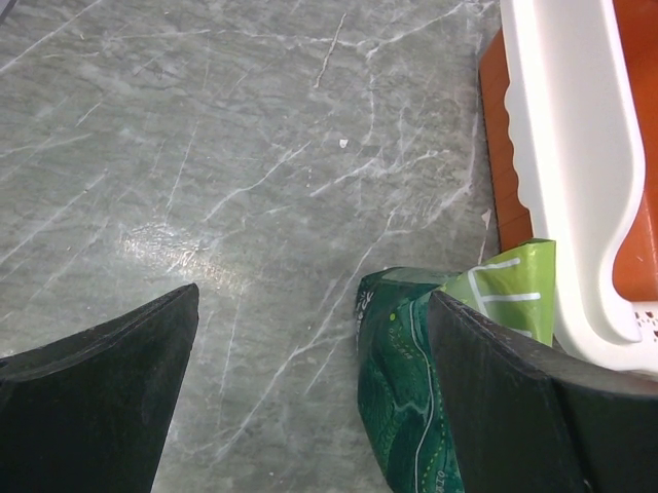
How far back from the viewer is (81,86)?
1.181 ft

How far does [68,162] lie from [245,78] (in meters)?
0.180

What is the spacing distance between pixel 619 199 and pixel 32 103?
483mm

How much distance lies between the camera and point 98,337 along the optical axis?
0.311 ft

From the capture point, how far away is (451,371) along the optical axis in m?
0.118

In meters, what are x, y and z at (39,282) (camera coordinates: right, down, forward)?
(-0.233, 0.027, 0.322)

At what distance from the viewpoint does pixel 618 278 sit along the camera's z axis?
461mm

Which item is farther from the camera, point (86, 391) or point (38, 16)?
point (38, 16)

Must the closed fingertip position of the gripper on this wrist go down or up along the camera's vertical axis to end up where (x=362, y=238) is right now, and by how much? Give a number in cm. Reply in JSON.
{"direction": "up", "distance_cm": 2.8}

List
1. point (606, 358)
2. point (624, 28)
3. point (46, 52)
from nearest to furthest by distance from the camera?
point (606, 358) → point (46, 52) → point (624, 28)

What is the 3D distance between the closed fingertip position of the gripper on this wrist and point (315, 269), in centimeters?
23.2

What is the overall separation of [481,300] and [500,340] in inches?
5.42

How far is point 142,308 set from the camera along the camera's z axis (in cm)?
11.8

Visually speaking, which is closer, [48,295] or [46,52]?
[48,295]

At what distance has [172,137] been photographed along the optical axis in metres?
0.372

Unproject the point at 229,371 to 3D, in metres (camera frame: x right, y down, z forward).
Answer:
(-0.084, 0.105, 0.345)

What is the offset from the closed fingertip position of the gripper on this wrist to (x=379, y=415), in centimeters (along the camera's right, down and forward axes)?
(4.5, 10.8, 15.4)

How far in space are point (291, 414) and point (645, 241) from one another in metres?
0.460

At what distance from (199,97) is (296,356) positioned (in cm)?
26.3

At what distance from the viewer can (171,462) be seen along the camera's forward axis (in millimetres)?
321

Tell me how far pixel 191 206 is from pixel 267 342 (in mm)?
140

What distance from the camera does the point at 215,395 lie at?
0.339 m

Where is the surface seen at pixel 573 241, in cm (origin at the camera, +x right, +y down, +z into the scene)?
(19.6, -0.6, 31.8)

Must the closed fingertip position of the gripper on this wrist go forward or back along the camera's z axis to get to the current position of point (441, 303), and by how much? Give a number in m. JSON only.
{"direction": "back", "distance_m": 0.019}

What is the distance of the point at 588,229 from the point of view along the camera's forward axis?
0.310m

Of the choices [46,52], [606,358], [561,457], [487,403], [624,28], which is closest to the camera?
[561,457]

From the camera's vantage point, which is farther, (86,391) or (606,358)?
(606,358)
